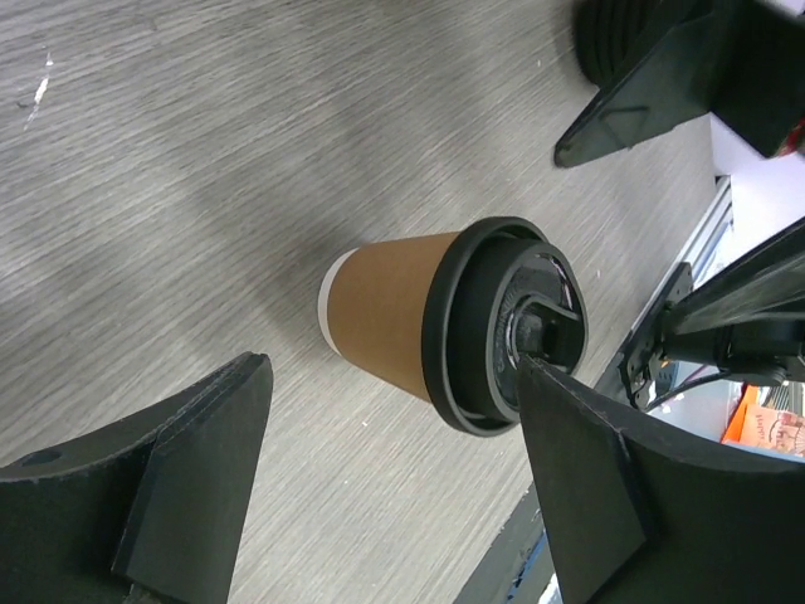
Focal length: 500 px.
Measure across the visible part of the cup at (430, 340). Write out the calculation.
True size: about 10.9 cm
Edges: (345, 359), (583, 306)
Apparent size = sqrt((583 - 345)^2 + (359 - 306)^2) = 244 px
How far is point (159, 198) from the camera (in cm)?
19.0
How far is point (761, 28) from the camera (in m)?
0.188
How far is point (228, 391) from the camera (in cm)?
11.2
